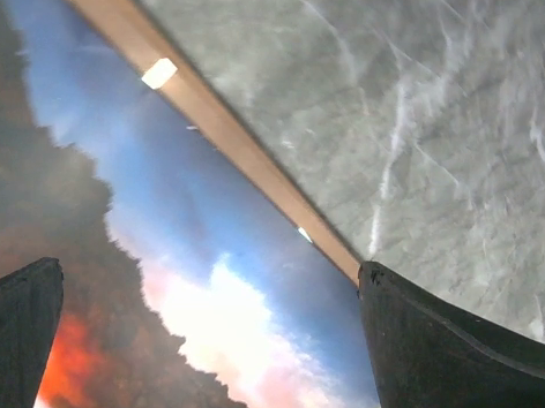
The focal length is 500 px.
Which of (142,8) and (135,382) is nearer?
(142,8)

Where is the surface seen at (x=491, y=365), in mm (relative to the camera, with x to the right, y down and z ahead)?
(32, 24, 76)

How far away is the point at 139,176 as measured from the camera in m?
0.240

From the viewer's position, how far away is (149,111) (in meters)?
0.228

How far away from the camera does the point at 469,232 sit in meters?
0.237

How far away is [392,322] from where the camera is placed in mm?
120

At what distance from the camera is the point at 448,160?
0.226 meters

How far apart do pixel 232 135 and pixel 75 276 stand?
0.119 m

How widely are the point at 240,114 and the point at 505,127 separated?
11.2 centimetres

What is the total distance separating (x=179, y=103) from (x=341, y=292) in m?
0.121

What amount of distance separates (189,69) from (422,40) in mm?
98

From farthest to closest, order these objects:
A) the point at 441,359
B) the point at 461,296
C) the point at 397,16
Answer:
the point at 461,296 > the point at 397,16 > the point at 441,359

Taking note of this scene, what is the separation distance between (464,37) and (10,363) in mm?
197

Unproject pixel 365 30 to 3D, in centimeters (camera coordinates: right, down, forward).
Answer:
(3.8, -7.1, 21.0)

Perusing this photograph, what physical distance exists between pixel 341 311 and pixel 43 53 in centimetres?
19.1

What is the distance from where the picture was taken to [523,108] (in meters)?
0.216

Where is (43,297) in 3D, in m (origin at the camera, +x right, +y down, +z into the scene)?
(-0.061, 0.025, 0.128)

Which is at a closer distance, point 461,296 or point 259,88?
point 259,88

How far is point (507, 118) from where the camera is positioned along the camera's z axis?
0.714 ft

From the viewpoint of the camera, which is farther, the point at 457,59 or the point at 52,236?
the point at 52,236

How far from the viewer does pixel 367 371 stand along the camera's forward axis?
0.890 ft

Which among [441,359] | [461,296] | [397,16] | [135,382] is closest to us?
[441,359]

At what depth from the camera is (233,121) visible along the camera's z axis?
227mm
